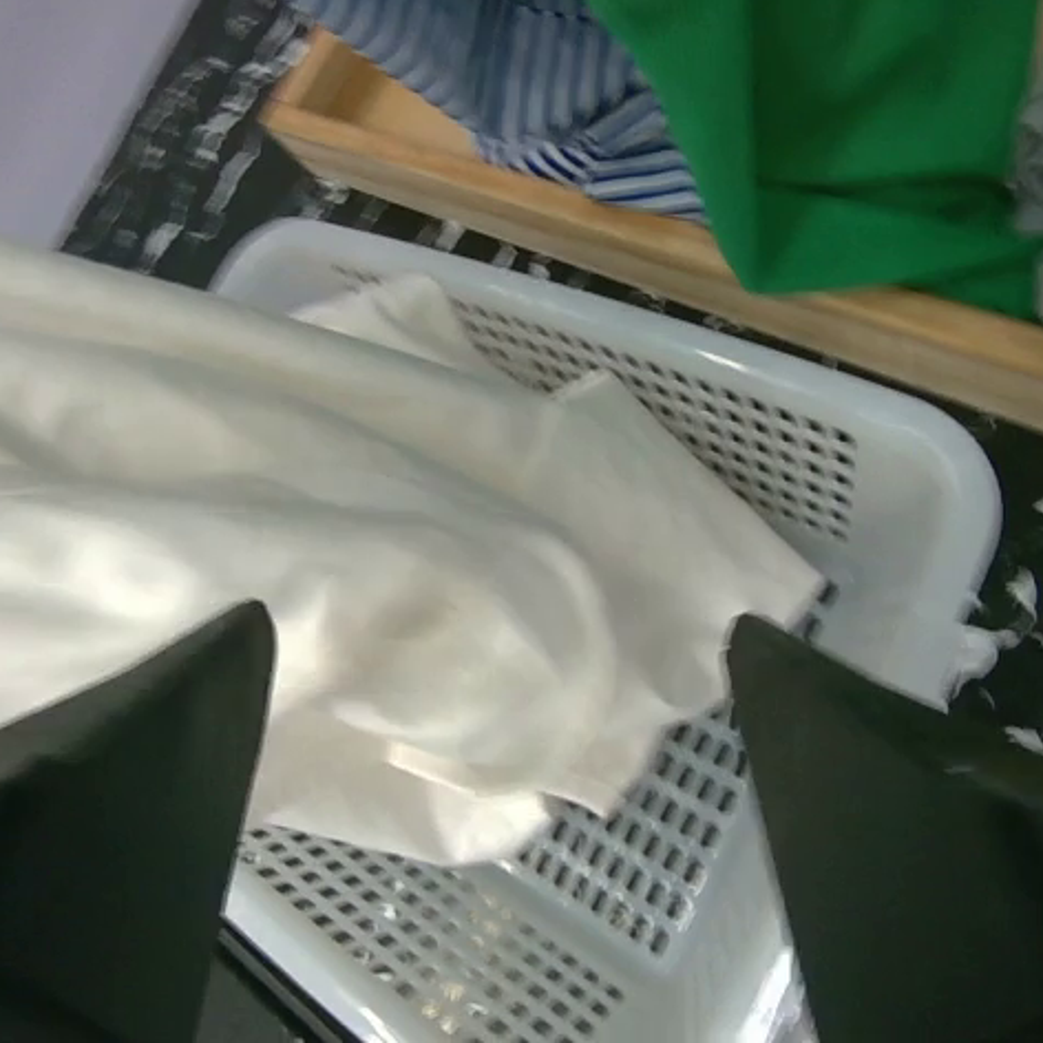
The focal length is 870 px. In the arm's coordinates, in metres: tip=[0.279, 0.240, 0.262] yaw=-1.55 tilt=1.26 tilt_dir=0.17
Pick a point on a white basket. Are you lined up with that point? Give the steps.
White basket: at (633, 926)
Going straight down, the gripper lands at: (747, 752)
Error right in the picture ≈ -0.053 m
Error up in the picture ≈ -0.068 m
Picture right, in the arm's axes = (cos(yaw), sin(yaw)) = (cos(-1.55), sin(-1.55)) = (0.021, -1.000)
Picture up, in the arm's axes = (-sin(yaw), cos(yaw)) = (1.000, 0.021)
Move = error right · picture right + error up · picture up = -0.053 · (0.021, -1.000) + (-0.068) · (1.000, 0.021) = (-0.069, 0.052) m
New position = tip + move = (0.279, 0.240) + (-0.069, 0.052) = (0.210, 0.292) m
Distance to move = √((-0.069)² + 0.052²) = 0.086 m
Lined up (within 0.02 m)? 0.086 ≥ 0.02, so no
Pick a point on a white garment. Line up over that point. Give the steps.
White garment: at (54, 458)
Going straight down, the gripper lands at: (747, 752)
Error right in the picture ≈ -0.142 m
Error up in the picture ≈ 0.067 m
Picture right, in the arm's axes = (cos(yaw), sin(yaw)) = (cos(-1.55), sin(-1.55)) = (0.021, -1.000)
Picture up, in the arm's axes = (-sin(yaw), cos(yaw)) = (1.000, 0.021)
Move = error right · picture right + error up · picture up = -0.142 · (0.021, -1.000) + 0.067 · (1.000, 0.021) = (0.064, 0.143) m
New position = tip + move = (0.279, 0.240) + (0.064, 0.143) = (0.343, 0.383) m
Distance to move = √(0.064² + 0.143²) = 0.157 m
Already lined up (within 0.02 m)? 0.157 ≥ 0.02, so no
